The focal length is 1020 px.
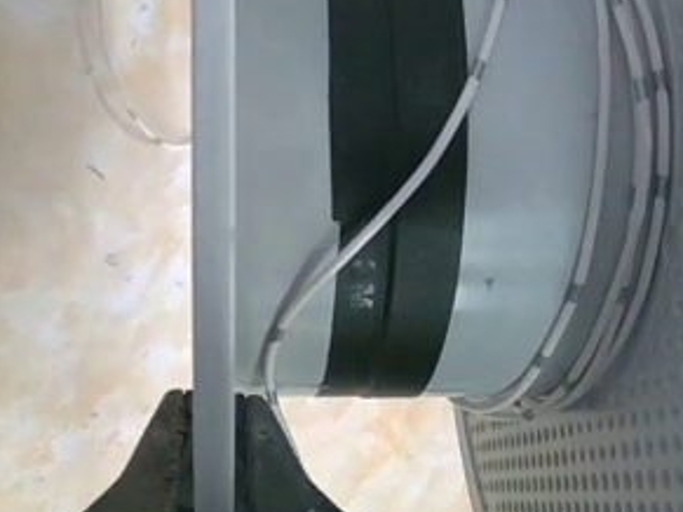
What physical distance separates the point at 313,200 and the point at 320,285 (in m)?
0.012

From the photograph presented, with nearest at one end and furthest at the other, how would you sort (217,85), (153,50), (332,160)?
1. (217,85)
2. (332,160)
3. (153,50)

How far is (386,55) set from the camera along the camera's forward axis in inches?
5.43

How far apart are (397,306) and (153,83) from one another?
0.218 meters

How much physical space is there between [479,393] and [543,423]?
1.7 cm

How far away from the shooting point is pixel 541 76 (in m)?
0.144

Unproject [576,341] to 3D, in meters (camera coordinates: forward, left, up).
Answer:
(0.153, -0.034, -0.013)

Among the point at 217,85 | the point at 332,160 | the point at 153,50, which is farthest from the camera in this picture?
the point at 153,50

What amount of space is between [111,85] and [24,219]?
53 millimetres

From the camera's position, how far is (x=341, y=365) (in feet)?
0.489

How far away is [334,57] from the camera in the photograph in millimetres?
136

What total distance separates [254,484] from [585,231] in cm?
6.5

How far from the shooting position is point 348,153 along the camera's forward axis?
0.137 m

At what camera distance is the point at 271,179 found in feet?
0.443

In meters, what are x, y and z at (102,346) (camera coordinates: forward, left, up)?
(0.344, 0.084, -0.031)

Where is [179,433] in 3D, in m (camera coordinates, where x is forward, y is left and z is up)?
(0.120, 0.020, -0.021)

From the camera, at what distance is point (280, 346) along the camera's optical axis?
14.2cm

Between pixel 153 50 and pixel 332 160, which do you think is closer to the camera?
pixel 332 160

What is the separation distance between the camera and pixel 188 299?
14.43 inches

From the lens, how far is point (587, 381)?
158mm

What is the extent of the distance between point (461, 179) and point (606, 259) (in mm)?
24
